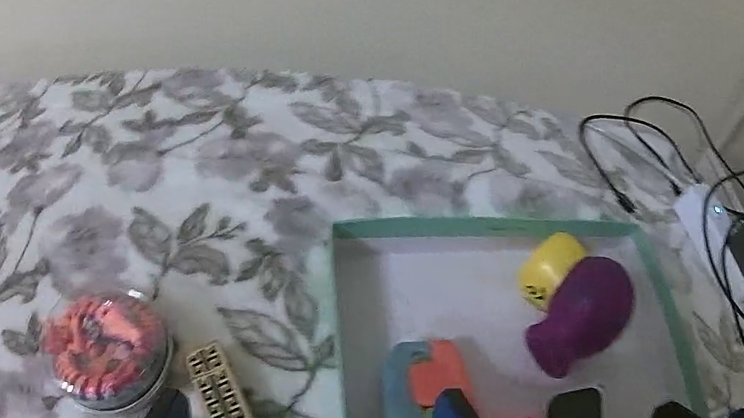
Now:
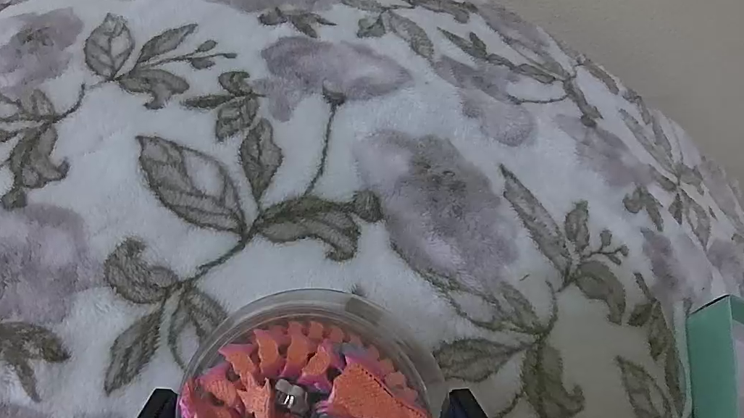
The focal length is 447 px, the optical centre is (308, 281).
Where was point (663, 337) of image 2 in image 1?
[279, 280]
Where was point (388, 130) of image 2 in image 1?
[62, 217]
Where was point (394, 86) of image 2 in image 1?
[72, 185]
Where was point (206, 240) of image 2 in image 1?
out of view
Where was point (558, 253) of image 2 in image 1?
[159, 252]
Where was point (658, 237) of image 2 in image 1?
[292, 201]
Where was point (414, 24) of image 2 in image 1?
[102, 128]
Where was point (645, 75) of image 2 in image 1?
[348, 53]
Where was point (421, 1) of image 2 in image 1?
[117, 102]
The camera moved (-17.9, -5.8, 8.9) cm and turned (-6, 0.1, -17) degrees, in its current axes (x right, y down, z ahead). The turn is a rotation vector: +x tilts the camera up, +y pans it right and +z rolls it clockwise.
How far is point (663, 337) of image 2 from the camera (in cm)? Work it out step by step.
Match in image 1: (279, 280)
Lens distortion: too large to triangulate
Depth: about 16.2 cm
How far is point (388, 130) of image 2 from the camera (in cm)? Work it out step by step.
Match in image 1: (62, 217)
Lens distortion: too large to triangulate
Depth: about 17.5 cm
